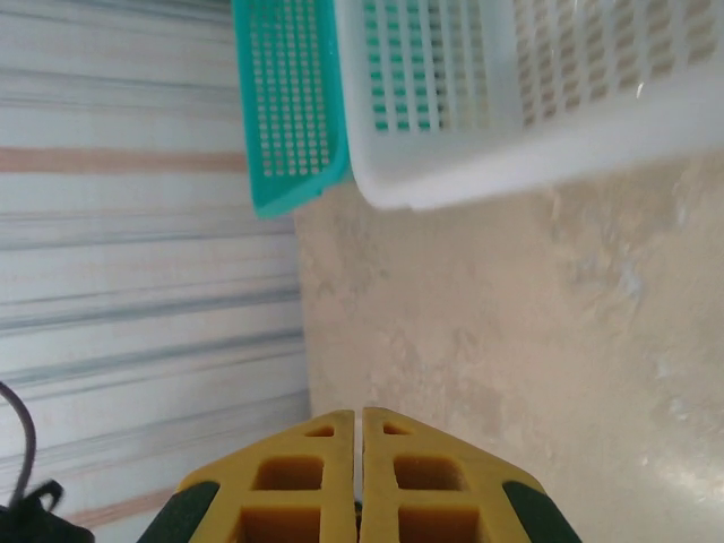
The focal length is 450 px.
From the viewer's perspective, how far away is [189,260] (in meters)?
0.706

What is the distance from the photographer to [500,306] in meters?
0.324

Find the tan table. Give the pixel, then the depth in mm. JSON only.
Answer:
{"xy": [509, 318], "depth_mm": 317}

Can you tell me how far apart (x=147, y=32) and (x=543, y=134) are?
0.710m

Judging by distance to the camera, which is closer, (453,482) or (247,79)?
(453,482)

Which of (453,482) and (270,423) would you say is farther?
(270,423)

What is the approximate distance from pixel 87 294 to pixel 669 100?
2.351 feet

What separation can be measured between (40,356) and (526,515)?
0.740 metres

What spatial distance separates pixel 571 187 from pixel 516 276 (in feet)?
0.238

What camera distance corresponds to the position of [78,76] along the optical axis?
63.0cm

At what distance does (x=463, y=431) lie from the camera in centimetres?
37.7

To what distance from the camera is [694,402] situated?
214 mm

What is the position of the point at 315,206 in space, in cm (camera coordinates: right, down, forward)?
(-6.2, -8.7, 62.7)

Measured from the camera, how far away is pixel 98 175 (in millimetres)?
647

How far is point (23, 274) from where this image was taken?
609 millimetres

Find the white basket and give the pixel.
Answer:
(531, 125)

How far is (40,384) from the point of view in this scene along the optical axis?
24.47 inches

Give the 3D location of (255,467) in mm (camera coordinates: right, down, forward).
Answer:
(-16, 30, 68)

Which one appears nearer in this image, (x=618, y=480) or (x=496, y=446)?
(x=618, y=480)
